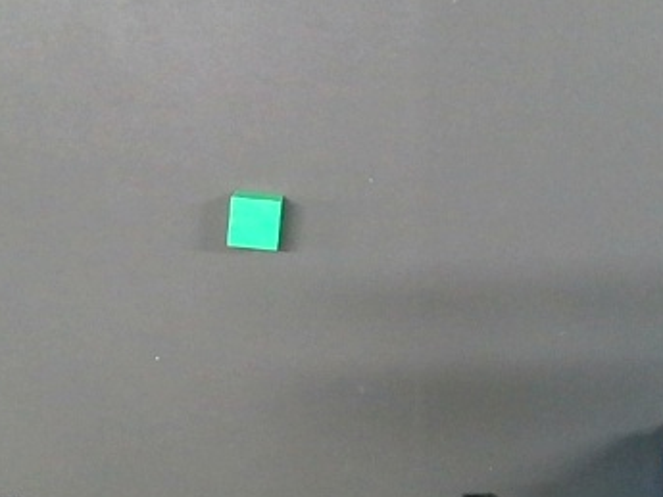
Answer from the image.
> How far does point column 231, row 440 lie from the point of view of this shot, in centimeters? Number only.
58.2
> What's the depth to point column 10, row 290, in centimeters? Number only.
55.6
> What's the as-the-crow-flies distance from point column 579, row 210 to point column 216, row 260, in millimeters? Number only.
269
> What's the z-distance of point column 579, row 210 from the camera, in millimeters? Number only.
554
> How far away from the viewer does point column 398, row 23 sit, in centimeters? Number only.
52.7
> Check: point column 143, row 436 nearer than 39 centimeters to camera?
No.
